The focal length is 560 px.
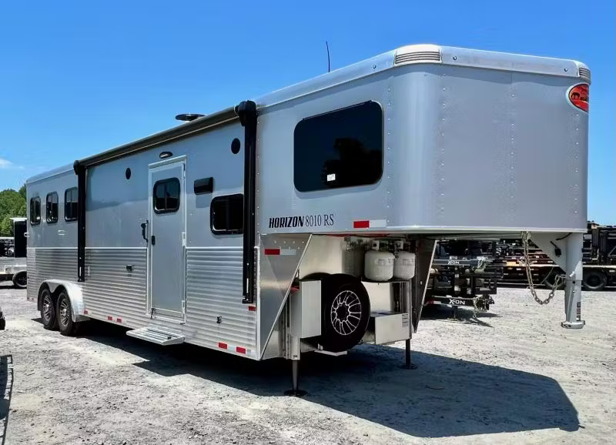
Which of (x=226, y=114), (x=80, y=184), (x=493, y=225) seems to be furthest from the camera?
(x=80, y=184)

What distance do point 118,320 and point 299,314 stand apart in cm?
366

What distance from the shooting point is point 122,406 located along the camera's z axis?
5.60 metres

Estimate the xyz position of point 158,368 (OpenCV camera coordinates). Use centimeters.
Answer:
(-195, 190, 725)

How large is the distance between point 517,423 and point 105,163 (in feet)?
22.6

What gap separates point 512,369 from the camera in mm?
7289

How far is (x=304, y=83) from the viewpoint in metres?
5.50

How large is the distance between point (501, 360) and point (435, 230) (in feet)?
13.3

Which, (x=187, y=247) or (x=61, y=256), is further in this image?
(x=61, y=256)

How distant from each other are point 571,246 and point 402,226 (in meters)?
1.62

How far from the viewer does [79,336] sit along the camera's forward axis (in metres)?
9.55

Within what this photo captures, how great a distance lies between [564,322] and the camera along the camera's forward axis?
4.91 metres

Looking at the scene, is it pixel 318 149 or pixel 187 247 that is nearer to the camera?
pixel 318 149

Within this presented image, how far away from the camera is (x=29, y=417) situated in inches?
208

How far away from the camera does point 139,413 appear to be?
17.6ft

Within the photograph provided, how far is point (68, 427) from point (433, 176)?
388cm

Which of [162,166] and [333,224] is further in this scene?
[162,166]

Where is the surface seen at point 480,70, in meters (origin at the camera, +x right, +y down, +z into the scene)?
(1.45, -1.27, 4.67)

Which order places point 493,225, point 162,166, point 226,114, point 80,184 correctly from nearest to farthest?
1. point 493,225
2. point 226,114
3. point 162,166
4. point 80,184

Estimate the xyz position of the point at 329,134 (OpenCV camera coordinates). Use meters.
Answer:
(0.20, -0.82, 5.19)

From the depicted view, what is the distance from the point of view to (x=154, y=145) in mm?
7605

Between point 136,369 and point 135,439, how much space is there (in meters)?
2.65

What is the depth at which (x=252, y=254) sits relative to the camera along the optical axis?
19.1 feet
